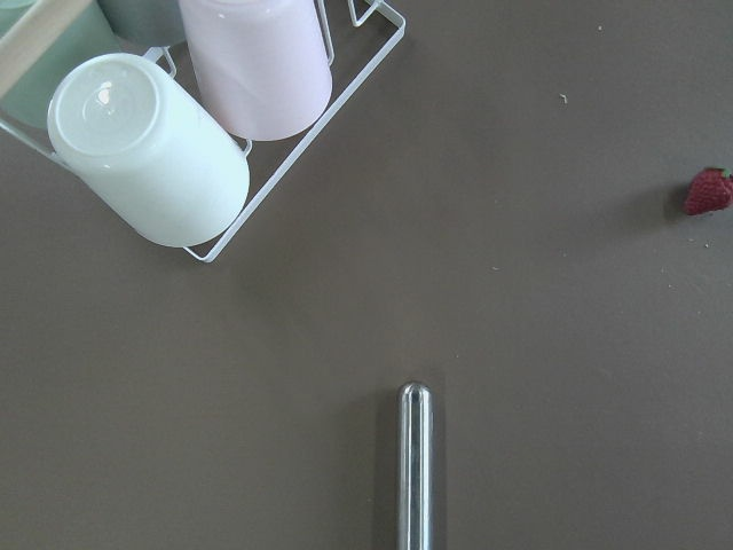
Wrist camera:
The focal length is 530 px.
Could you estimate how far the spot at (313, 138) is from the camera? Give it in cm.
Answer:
~38.8 cm
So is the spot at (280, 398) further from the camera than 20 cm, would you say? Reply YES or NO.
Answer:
YES
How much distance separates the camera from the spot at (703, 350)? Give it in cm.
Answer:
~37.7 cm
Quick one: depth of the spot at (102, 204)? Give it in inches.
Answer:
~15.0 in
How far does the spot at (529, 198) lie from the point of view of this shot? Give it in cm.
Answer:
~38.6 cm
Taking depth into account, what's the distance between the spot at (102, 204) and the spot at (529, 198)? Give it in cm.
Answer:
~30.7 cm
